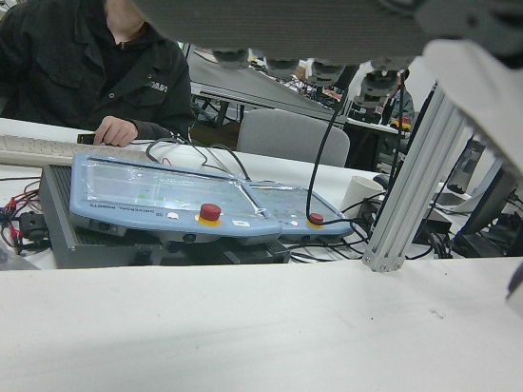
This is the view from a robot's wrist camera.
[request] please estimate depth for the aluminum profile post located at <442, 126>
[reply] ~61.3cm.
